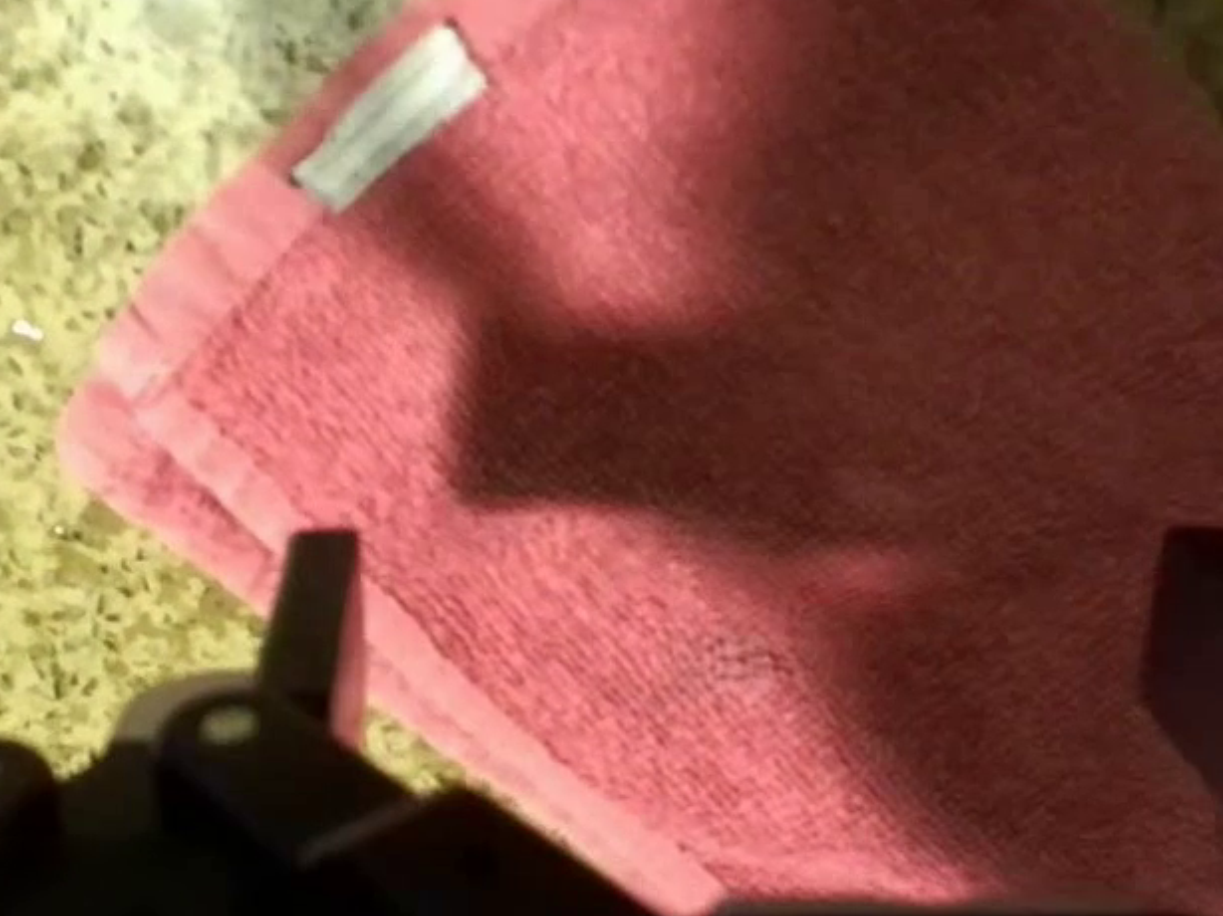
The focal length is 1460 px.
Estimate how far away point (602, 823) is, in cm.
23.9
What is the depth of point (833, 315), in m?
0.201
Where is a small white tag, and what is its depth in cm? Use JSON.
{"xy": [393, 118], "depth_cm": 19.6}
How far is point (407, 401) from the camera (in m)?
0.213
